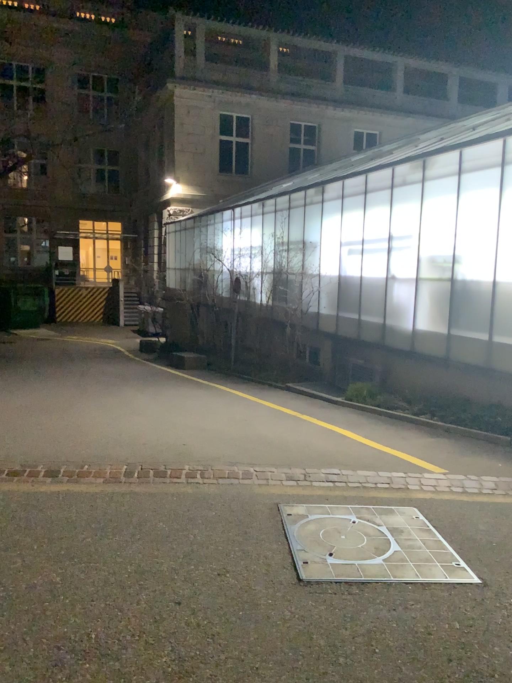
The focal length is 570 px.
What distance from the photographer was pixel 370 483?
15.5 ft

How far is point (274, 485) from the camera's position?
15.3 feet

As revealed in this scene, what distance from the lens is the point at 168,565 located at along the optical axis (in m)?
3.33

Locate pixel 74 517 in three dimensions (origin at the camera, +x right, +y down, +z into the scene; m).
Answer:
(-1.25, 1.27, 3.91)

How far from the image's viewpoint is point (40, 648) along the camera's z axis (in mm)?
2547

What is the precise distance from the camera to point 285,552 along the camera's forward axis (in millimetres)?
3555

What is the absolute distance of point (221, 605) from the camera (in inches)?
116

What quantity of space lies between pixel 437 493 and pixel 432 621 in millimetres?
1791

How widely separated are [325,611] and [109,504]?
1.90 metres

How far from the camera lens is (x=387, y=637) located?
2.76 m

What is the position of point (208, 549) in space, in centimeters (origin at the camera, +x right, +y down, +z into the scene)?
(-29, 135, 355)

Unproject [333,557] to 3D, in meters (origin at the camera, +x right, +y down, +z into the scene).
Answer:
(0.48, 1.38, 3.50)

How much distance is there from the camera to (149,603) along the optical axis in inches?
116

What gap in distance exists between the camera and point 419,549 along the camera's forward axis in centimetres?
365
